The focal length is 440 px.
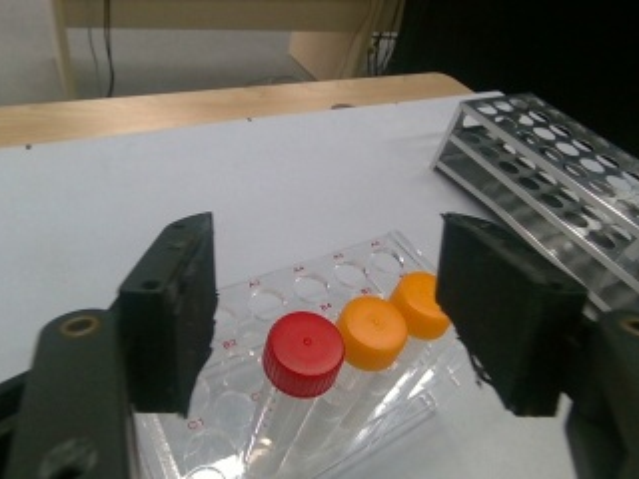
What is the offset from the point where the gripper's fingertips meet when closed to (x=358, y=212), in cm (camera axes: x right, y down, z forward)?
(3.1, -2.5, 25.5)

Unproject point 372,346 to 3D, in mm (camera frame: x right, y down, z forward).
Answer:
(15, 31, 127)

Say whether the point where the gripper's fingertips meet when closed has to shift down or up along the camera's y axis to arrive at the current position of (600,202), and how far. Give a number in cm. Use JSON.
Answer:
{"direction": "up", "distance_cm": 2.8}

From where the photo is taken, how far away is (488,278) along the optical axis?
89mm

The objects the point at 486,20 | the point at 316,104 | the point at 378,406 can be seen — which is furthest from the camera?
the point at 486,20

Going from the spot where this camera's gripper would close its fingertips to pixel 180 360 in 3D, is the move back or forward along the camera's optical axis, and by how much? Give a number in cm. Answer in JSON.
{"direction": "back", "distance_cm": 3.8}

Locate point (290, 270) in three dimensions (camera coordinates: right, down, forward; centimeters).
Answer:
(-1.4, 1.5, 20.8)

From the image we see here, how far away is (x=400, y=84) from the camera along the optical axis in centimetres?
63.4

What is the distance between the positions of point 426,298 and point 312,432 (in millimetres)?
66

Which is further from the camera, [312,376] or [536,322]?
[312,376]

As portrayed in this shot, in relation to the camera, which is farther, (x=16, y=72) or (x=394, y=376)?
(x=16, y=72)

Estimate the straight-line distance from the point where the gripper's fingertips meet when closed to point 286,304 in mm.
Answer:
87

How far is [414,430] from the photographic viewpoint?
0.794ft

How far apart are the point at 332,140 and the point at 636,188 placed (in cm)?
25.2

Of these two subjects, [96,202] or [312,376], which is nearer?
[312,376]

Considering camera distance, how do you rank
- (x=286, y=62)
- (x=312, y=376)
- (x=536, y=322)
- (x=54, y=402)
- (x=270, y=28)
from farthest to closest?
(x=286, y=62), (x=270, y=28), (x=312, y=376), (x=536, y=322), (x=54, y=402)

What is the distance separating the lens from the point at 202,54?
83.42 inches

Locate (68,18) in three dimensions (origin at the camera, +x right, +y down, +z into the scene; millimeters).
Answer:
(-772, -681, 1266)

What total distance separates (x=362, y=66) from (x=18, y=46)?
1525 millimetres

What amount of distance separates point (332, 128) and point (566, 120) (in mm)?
215

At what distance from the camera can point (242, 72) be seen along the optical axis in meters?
2.07

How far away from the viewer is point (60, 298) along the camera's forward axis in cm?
24.4

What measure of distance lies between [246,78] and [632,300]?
6.483 ft

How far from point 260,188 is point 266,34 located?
241.8 cm

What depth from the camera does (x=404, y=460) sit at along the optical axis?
0.752 ft

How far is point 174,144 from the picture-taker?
375mm

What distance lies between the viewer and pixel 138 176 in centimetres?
33.5
